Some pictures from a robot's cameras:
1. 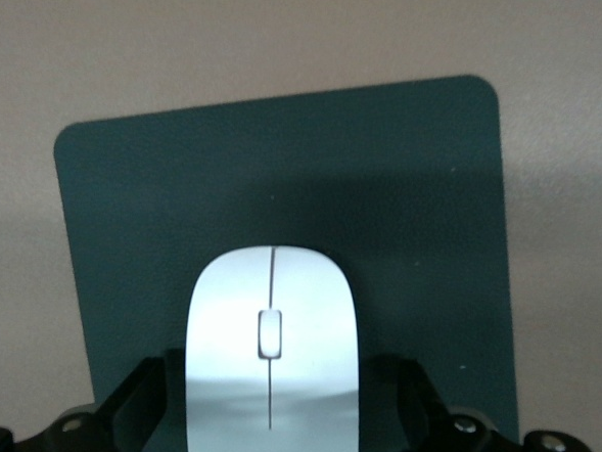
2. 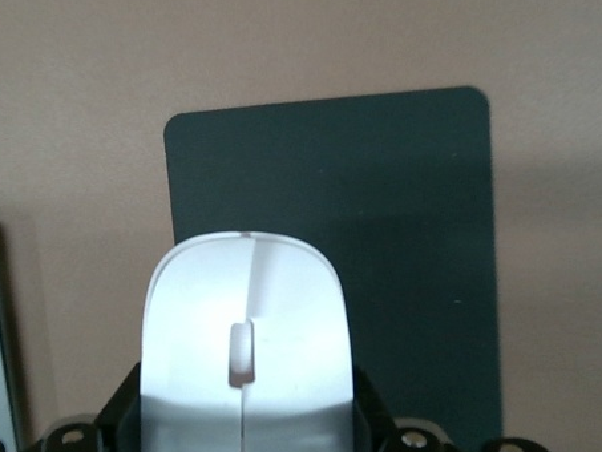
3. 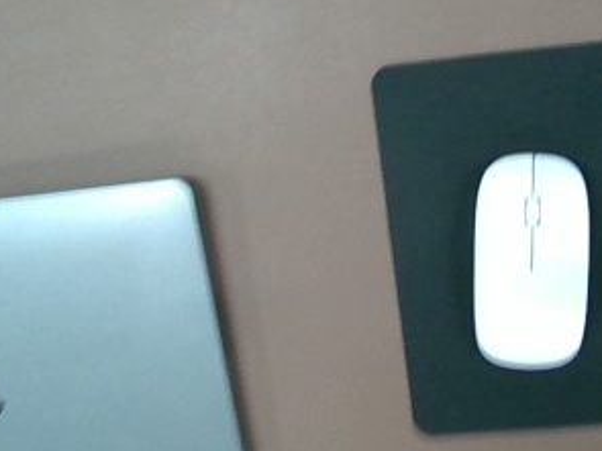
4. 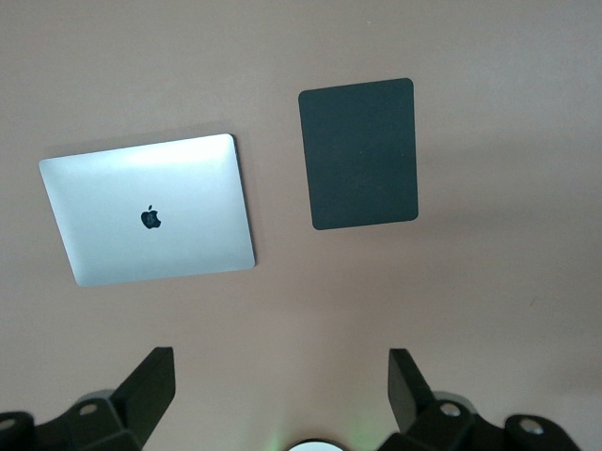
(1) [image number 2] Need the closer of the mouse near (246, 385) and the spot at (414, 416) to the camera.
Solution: The mouse near (246, 385).
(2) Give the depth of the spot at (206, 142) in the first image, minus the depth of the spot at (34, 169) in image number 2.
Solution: -124 mm.
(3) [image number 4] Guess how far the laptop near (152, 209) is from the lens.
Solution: About 567 mm.
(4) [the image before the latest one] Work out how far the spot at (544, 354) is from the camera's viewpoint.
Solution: About 398 mm.
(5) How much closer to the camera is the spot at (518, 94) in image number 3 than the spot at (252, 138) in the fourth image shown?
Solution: 148 mm.
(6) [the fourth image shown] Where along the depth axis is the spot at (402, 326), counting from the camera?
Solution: About 619 mm.
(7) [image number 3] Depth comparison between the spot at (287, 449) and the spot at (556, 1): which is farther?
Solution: The spot at (287, 449).
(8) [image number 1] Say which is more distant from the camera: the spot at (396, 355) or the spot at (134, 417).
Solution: The spot at (396, 355).
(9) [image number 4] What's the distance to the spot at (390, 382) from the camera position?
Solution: About 157 mm.
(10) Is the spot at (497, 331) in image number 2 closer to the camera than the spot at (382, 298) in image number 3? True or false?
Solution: True.
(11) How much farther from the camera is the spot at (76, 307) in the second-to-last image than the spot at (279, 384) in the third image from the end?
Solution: 338 mm.
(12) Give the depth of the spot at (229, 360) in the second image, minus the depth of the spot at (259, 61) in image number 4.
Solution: -387 mm.
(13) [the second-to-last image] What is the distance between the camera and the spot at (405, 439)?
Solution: About 450 mm.
